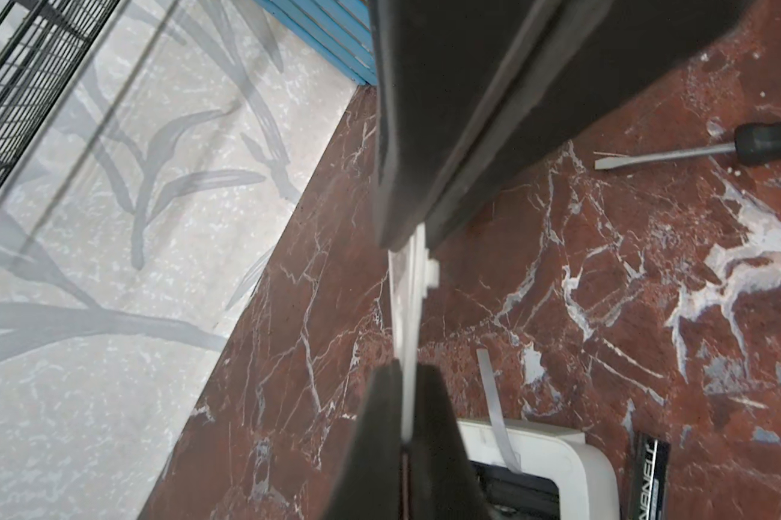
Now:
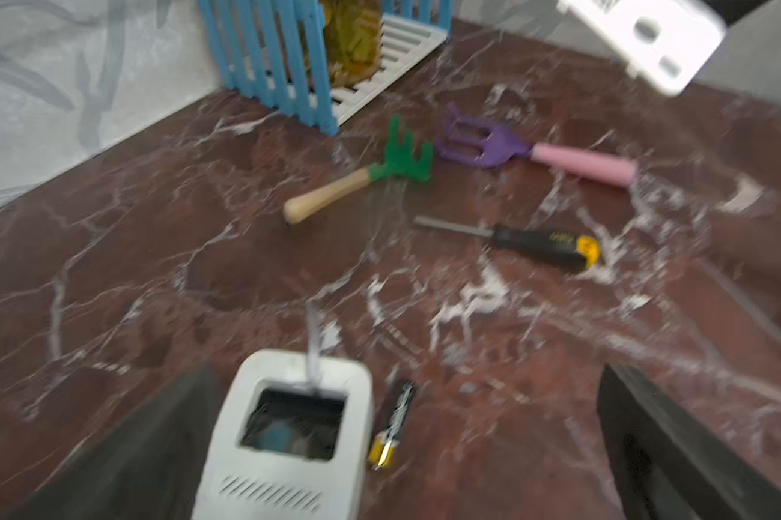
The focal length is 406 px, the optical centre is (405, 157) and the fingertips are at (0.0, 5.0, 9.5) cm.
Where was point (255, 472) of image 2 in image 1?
out of view
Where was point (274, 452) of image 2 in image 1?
out of view
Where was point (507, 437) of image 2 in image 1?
out of view
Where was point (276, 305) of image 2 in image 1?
[465, 331]
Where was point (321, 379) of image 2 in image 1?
[519, 462]
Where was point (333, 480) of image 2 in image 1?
out of view
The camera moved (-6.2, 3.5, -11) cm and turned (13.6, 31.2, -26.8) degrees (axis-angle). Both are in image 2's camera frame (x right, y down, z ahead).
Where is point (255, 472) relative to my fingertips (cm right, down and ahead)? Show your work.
Same point in image 1: out of view, so can't triangulate
Depth ≈ 21.6 cm
Right of the camera ≈ -8.0 cm
Down from the camera ≈ 15.8 cm
Offset = (right, down, depth) - fingertips = (-8.0, 15.8, 21.6) - (0.0, 5.0, 9.5) = (-8.0, 10.8, 12.1) cm
Would closing now pinch that exact spot? no
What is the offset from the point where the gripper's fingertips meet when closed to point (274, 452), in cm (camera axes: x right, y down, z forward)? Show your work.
Same point in image 1: out of view, so can't triangulate
Depth ≈ 22.7 cm
Right of the camera ≈ -7.4 cm
Down from the camera ≈ 15.5 cm
Offset = (right, down, depth) - fingertips = (-7.4, 15.5, 22.7) - (0.0, 5.0, 9.5) = (-7.4, 10.5, 13.2) cm
Would closing now pinch that exact spot? no
